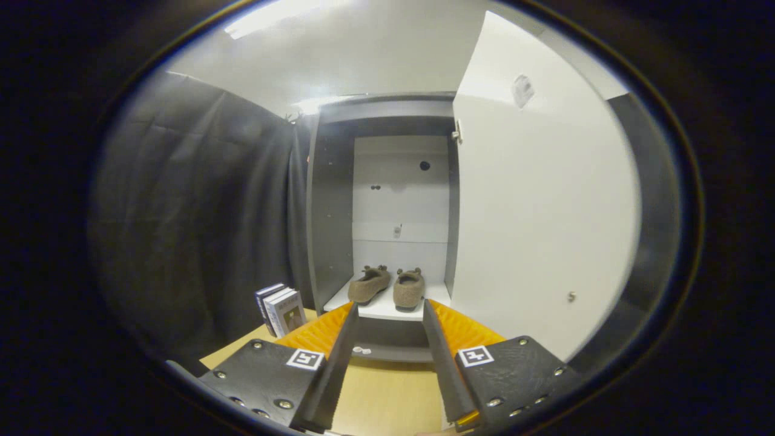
The shoe @ (404, 303) less wide than 100 mm? yes
How much distance separates the camera from the shoe @ (404, 303)? Reply in plain English. The camera is separated from the shoe @ (404, 303) by 466 mm.
